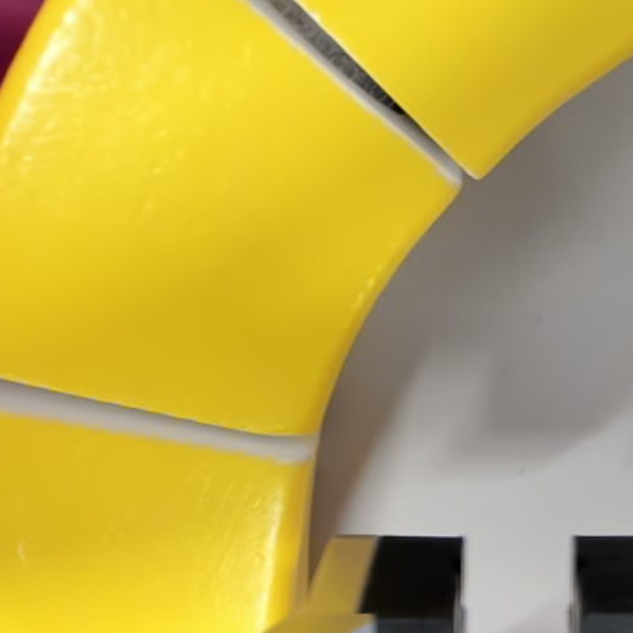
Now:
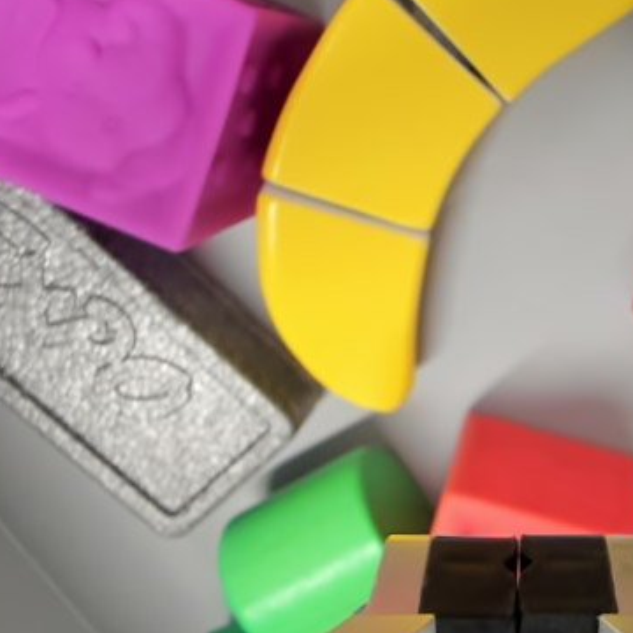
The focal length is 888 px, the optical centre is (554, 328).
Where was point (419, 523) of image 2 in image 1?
out of view
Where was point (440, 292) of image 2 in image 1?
[362, 513]
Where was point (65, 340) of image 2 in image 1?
out of view
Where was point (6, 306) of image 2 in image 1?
out of view
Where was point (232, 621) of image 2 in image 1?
out of view
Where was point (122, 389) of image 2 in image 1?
out of view
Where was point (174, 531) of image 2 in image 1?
out of view
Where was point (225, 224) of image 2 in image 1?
out of view
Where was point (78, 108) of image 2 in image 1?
out of view
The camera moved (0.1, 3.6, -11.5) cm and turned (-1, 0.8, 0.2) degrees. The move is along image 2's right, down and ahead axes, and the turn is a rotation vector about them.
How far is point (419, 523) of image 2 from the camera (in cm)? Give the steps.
In image 1: out of view, so can't triangulate
Depth by eye ~ 25.3 cm
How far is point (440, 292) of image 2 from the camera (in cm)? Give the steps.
In image 1: (362, 513)
Lens distortion: small
Corrected for the turn = (362, 513) rotated by (1, -0.8, -0.2) degrees = (350, 498)
Parallax in y = 498 - 292 = 206 px
Pixels from centre = 498 - 328 = 170 px
Depth = (focal length * move down - pixels from centre * move ahead) / parallax = (888 * 3.6 - 170 * (-11.5)) / 206 = (3196.8 - (-1955)) / 206 = 5151.8 / 206 = 25.0 cm
